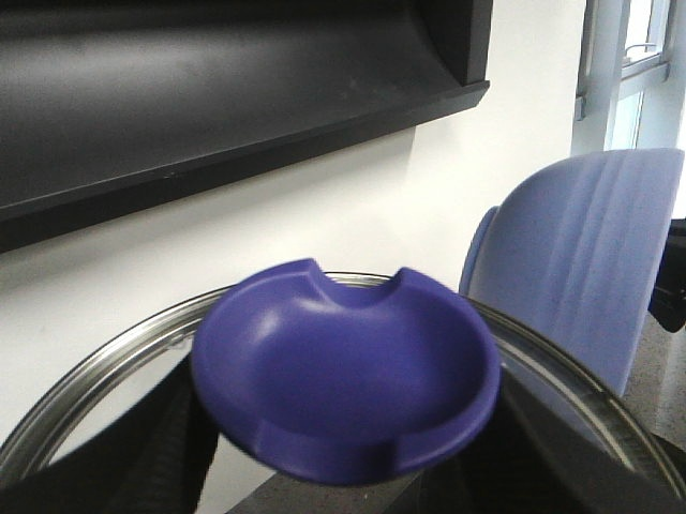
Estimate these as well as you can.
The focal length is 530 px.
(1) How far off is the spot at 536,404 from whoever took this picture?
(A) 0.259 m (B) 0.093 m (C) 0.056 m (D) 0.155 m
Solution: B
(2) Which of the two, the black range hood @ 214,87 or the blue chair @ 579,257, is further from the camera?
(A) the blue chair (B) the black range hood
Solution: B
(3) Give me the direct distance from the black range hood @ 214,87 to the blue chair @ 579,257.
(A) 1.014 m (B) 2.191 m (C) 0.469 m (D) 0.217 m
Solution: D
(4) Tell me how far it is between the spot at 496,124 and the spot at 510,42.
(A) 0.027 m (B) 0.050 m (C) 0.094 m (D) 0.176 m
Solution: C
